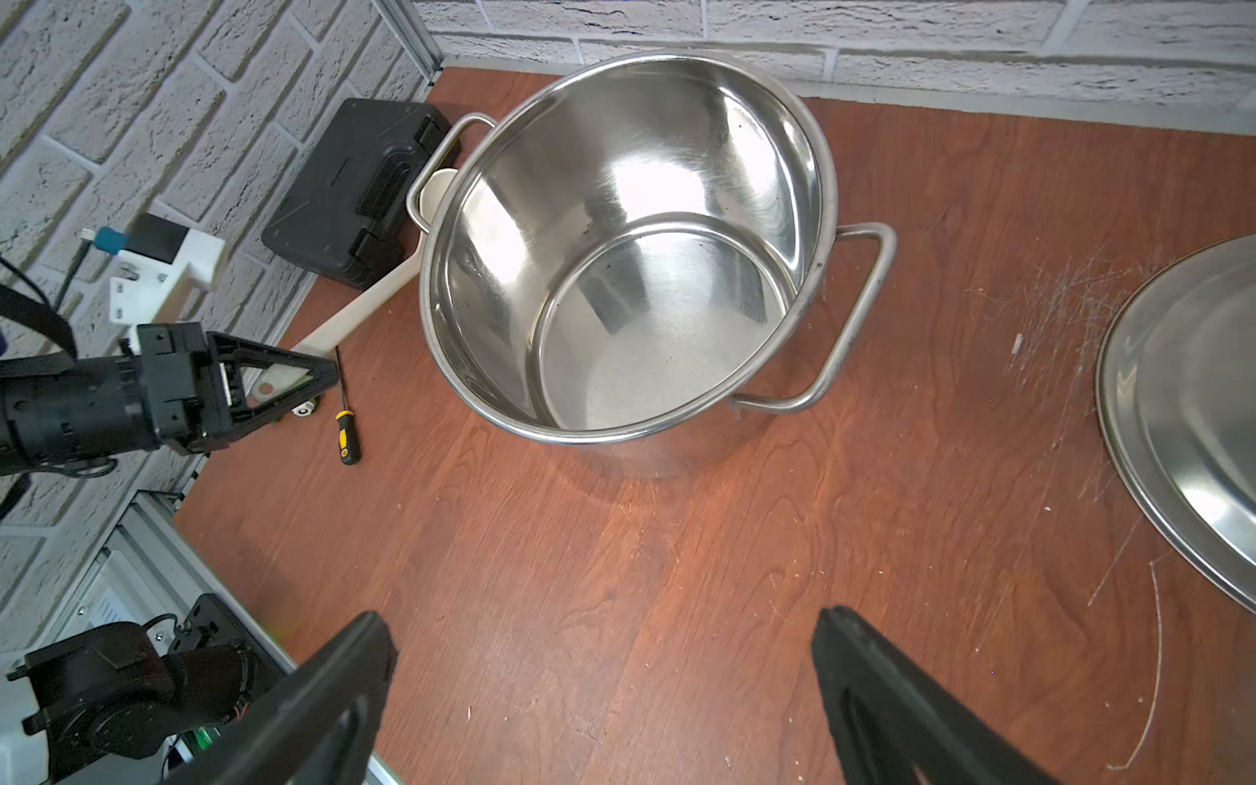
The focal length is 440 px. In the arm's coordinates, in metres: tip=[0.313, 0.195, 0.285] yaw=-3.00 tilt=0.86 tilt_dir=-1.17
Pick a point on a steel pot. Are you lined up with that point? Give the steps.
Steel pot: at (634, 230)
Going straight down, the gripper lands at: (710, 587)
Offset right in the picture ≈ -0.048 m
Offset up in the picture ≈ 0.301 m
Picture right, in the arm's axes = (cos(yaw), sin(yaw)) = (cos(-3.00), sin(-3.00)) = (-0.990, -0.141)
Picture up, in the arm's axes = (-sin(yaw), cos(yaw)) = (0.141, -0.990)
Move = offset right × picture right + offset up × picture up = -0.048 × (-0.990, -0.141) + 0.301 × (0.141, -0.990) = (0.090, -0.291) m
New position = tip + move = (0.313, 0.195) + (0.090, -0.291) = (0.403, -0.096) m
Length of the move = √(0.090² + (-0.291)²) = 0.305 m
Lined up (within 0.02 m)? 0.305 ≥ 0.02, so no
